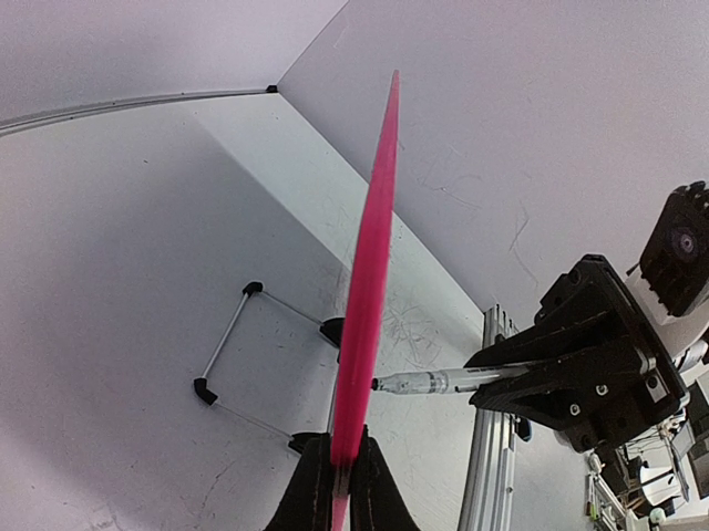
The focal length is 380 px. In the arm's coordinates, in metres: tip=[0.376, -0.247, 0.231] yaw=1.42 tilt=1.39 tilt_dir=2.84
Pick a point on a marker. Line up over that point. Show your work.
Marker: pixel (451, 381)
Spot straight below the gripper: (151, 516)
Gap right in the picture ≈ 0.045 m
Gap up in the picture ≈ 0.035 m
Picture right, in the arm's axes = (cos(yaw), sin(yaw)) = (cos(1.42), sin(1.42)) = (0.150, 0.989)
Picture up, in the arm's axes = (-sin(yaw), cos(yaw)) = (-0.989, 0.150)
Move = gap right × picture right + gap up × picture up = 0.045 × (0.150, 0.989) + 0.035 × (-0.989, 0.150) = (-0.028, 0.050) m
Goal = tip + move = (0.376, -0.247) + (-0.028, 0.050) = (0.348, -0.197) m
Distance to move = √((-0.028)² + 0.050²) = 0.057 m
Already lined up (within 0.02 m)? 0.057 ≥ 0.02, so no
